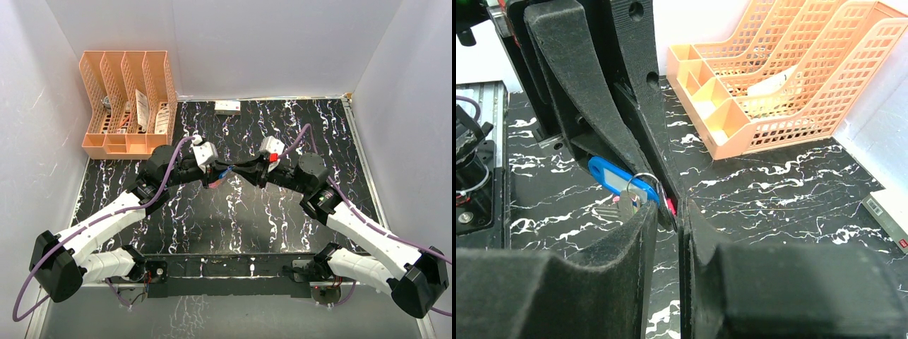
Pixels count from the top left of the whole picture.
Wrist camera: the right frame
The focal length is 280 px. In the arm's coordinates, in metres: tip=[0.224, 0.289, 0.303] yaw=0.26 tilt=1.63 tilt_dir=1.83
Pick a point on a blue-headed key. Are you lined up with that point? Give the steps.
Blue-headed key: pixel (617, 181)
Going straight down, the gripper lands at: (666, 208)
Error right in the image ≈ -0.029 m
Error up in the image ≈ 0.016 m
Image right, in the arm's axes = (cos(yaw), sin(yaw)) = (cos(0.26), sin(0.26)) = (0.966, 0.257)
Image up, in the arm's axes = (-sin(yaw), cos(yaw)) = (-0.257, 0.966)
Move = error right × image right + error up × image up = -0.029 × (0.966, 0.257) + 0.016 × (-0.257, 0.966) = (-0.032, 0.008) m
Target = tip + move = (0.224, 0.289) + (-0.032, 0.008) = (0.192, 0.297) m
Distance to move = √((-0.032)² + 0.008²) = 0.033 m
Lined up (within 0.02 m)? 0.033 ≥ 0.02, so no
